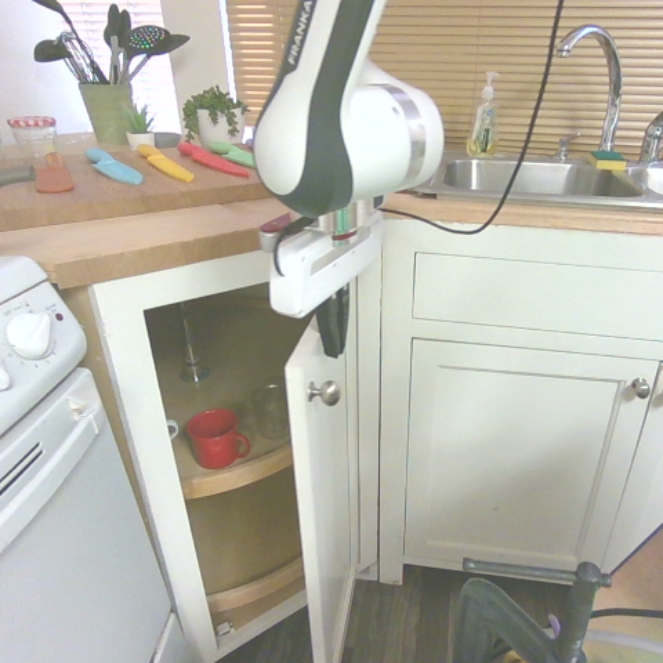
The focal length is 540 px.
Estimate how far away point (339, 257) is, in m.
0.605
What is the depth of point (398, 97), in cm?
45.6
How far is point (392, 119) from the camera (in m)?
0.443
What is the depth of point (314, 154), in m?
0.398
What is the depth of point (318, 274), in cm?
57.3
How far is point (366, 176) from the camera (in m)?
0.434
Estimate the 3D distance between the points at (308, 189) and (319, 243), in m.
0.149
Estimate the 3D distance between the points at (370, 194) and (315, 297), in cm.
15.6
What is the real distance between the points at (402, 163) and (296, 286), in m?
0.165
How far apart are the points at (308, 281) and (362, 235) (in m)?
0.122
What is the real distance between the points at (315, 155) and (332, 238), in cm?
18.3
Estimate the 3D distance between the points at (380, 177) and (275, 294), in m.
0.174
